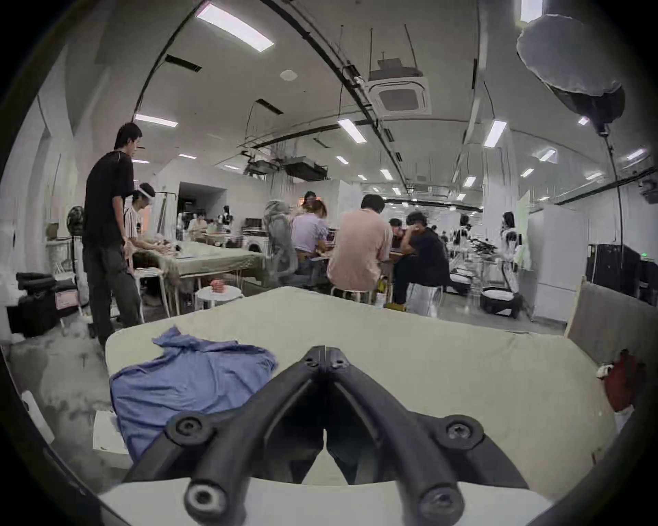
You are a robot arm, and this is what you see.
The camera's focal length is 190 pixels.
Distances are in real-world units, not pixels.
- Distance (the spot at pixel <335, 330>, the spot at pixel <410, 334>): 30cm
- closer to viewer the spot at pixel <473, 373> vs the spot at pixel <335, 330>: the spot at pixel <473, 373>
- the spot at pixel <462, 397> distance from lens: 35cm
- the spot at pixel <343, 304> depth (from camera): 100cm
- farther object (the spot at pixel <448, 384> | the spot at pixel <410, 334>): the spot at pixel <410, 334>
